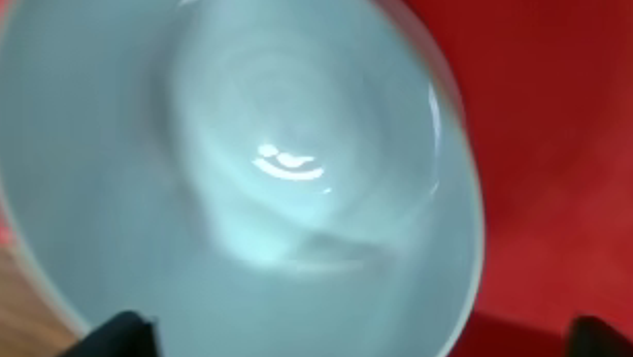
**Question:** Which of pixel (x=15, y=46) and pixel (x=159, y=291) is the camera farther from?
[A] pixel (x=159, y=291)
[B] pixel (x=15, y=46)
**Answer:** A

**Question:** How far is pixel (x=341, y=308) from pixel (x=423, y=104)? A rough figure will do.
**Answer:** 2 inches

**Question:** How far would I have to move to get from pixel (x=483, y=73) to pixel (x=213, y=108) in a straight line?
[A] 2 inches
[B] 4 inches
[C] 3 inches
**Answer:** C

